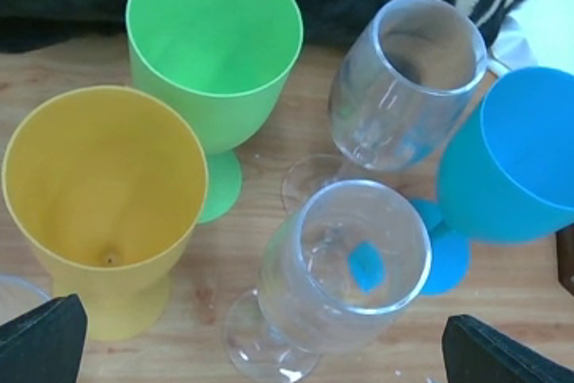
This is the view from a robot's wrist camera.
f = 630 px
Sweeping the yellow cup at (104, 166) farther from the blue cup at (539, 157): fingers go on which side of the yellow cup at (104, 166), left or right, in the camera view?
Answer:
right
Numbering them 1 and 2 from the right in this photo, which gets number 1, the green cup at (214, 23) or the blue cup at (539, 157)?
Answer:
the blue cup
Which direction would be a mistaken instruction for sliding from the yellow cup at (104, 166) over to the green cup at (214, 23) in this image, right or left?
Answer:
left
